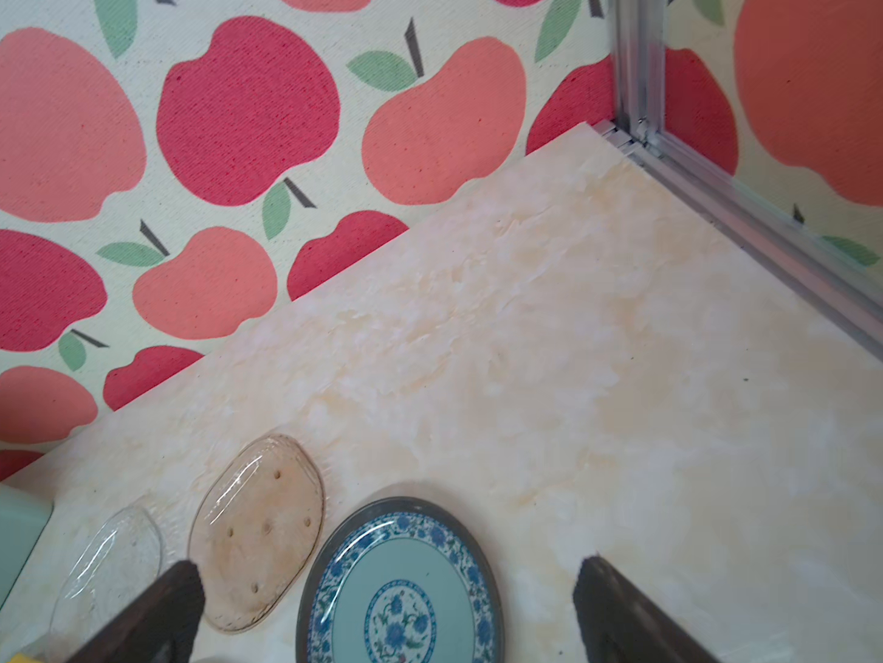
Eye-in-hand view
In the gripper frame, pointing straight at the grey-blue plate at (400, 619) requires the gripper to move down.
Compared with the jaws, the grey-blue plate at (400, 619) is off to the right.
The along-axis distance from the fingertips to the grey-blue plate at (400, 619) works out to 11.1 cm.
